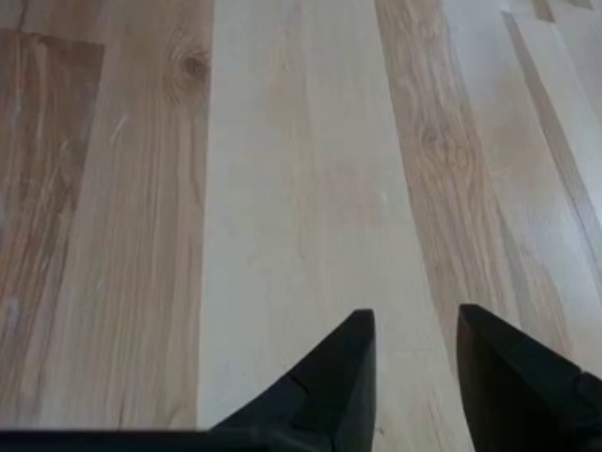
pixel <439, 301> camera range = 8.3 inches
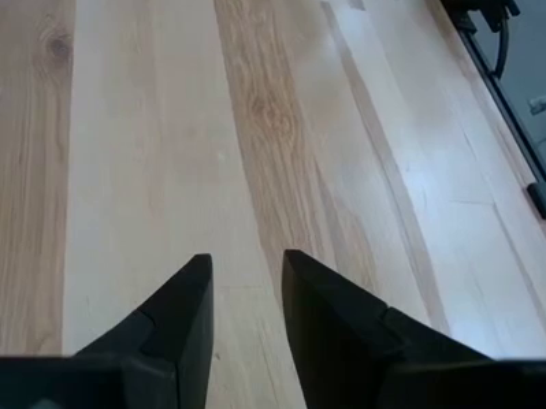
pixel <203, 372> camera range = 3.1 inches
